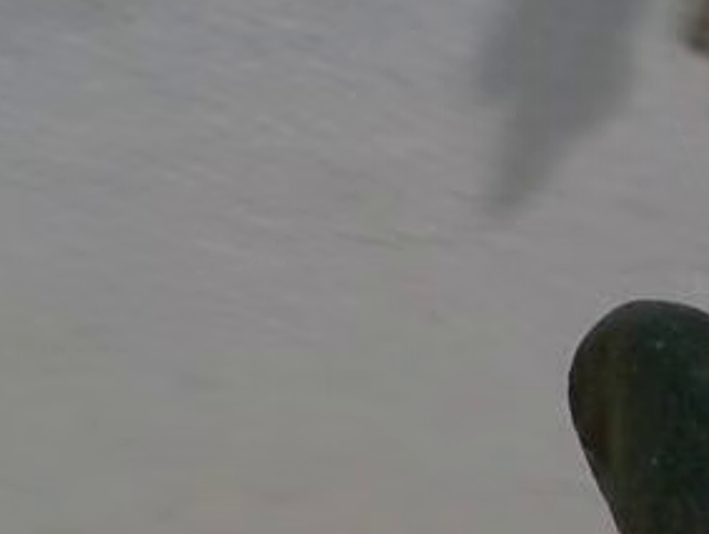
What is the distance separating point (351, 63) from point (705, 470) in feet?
0.361

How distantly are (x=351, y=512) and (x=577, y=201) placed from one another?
93 millimetres

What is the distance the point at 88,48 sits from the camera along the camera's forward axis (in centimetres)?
17.7

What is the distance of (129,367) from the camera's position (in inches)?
8.59

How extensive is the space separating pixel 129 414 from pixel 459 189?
91 millimetres

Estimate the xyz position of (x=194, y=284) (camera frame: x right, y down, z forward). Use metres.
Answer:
(-0.033, 0.003, 0.205)

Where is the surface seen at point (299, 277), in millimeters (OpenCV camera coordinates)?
(-11, 2, 203)

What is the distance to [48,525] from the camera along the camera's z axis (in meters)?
0.247

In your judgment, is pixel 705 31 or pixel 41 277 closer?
pixel 705 31

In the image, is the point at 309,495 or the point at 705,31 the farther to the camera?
the point at 309,495

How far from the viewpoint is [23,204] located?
19.5 cm

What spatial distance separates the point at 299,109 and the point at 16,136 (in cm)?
5.4

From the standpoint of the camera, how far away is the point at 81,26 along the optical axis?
175mm

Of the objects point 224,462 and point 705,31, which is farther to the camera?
point 224,462

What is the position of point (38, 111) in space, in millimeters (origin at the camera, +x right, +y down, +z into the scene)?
(-58, -29, 184)

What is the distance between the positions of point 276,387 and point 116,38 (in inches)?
3.26

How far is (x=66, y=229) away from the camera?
0.650 ft

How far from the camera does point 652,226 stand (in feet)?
0.635

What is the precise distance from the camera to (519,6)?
0.171m

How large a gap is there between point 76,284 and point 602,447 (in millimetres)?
130

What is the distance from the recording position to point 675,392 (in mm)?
91
